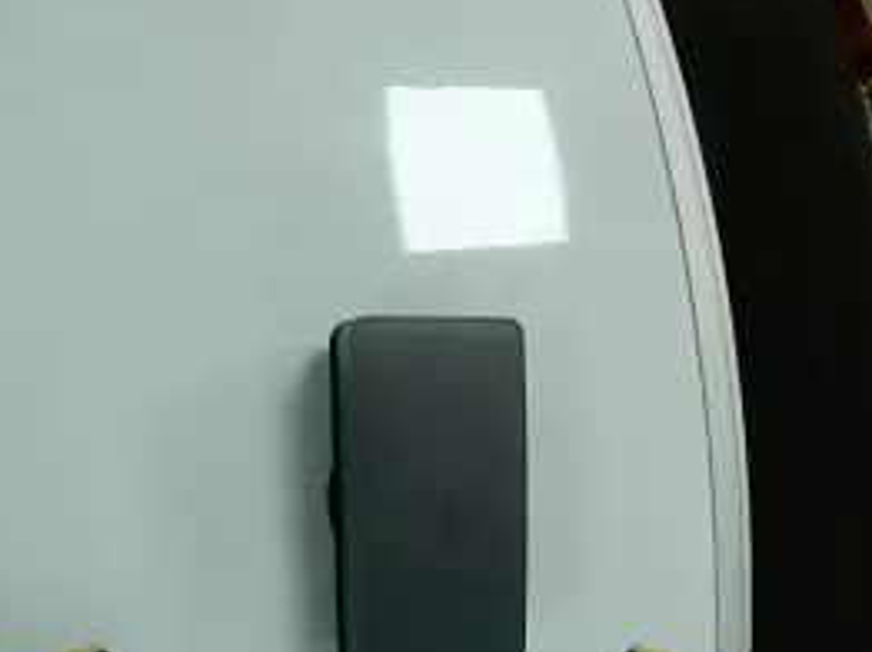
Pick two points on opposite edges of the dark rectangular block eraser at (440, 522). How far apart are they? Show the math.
True span ≈ 5.0 cm
Edges: (334, 522), (524, 522)
Span in the image = 524 − 334 = 190 px
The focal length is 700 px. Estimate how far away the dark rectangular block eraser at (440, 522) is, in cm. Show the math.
Distance = focal length × true span ÷ span in the image = 700 × 5.0 ÷ 190 = 18.4 cm
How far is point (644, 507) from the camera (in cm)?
22.4
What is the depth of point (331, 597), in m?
0.209
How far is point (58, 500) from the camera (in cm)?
19.9
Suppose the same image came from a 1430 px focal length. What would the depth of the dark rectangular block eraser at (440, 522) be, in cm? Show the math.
Distance = focal length × true span ÷ span in the image = 1430 × 5.0 ÷ 190 = 37.6 cm
